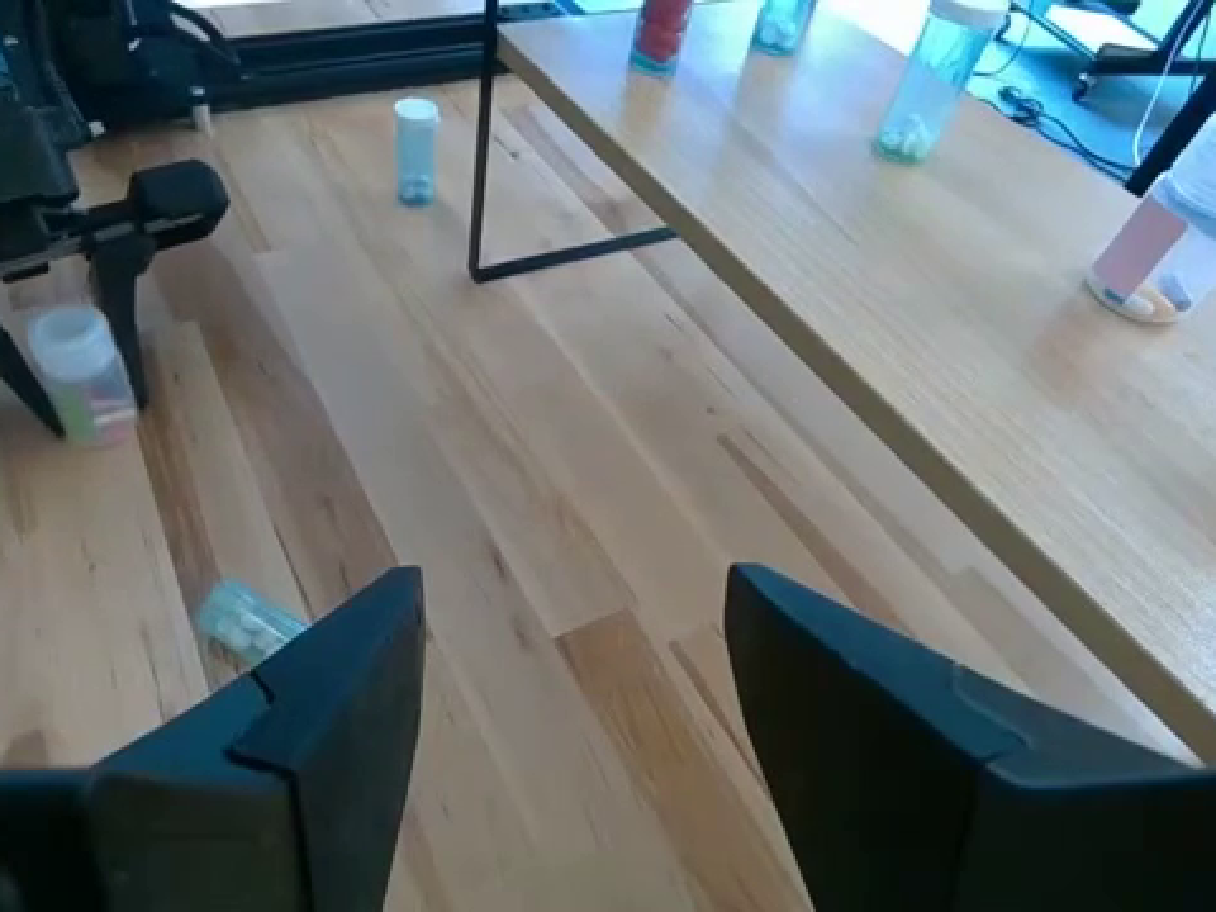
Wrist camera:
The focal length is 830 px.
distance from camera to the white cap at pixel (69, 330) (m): 0.351
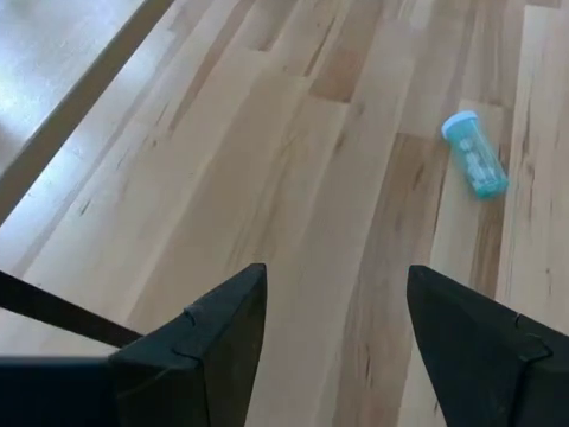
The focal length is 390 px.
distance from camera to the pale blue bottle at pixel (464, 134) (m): 0.286
